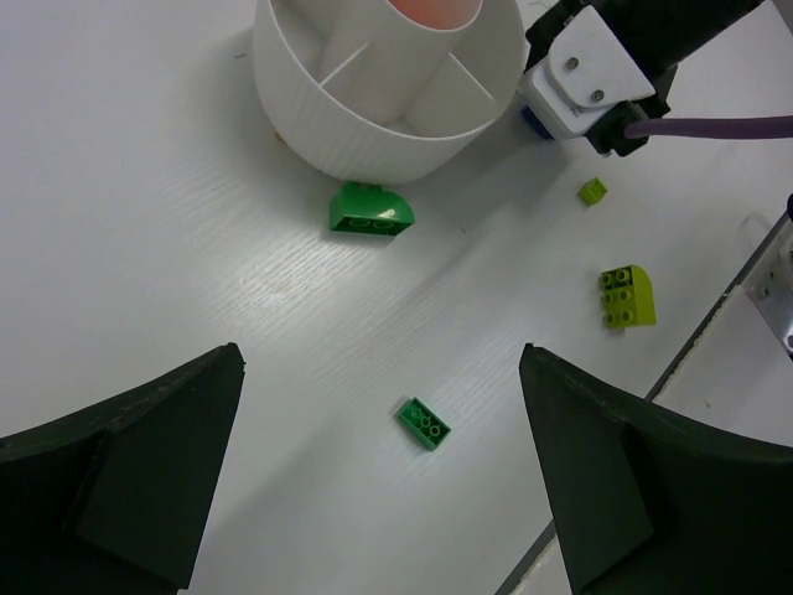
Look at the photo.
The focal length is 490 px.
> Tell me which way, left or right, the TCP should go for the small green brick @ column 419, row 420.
right
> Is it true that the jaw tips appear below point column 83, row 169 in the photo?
yes
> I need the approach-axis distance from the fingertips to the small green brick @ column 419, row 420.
approximately 59 millimeters
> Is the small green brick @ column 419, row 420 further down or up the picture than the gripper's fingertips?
down
